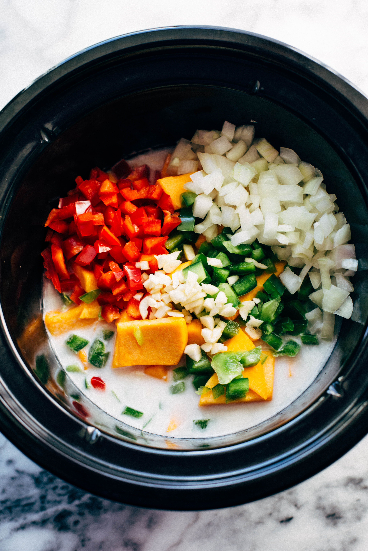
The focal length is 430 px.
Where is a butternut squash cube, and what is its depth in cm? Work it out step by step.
Position in the image: (153, 342)
Opposite edges: (115, 349), (187, 335)
Apparent size = sqrt((187 - 115)^2 + (349 - 335)^2) = 73 px
Physical size ≈ 4.6 cm
Distance = focal length * physical size / apparent size = 430 * 4.6 / 73 = 27.1 cm
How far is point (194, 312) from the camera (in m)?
0.274
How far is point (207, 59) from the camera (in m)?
0.244
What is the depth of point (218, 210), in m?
0.286
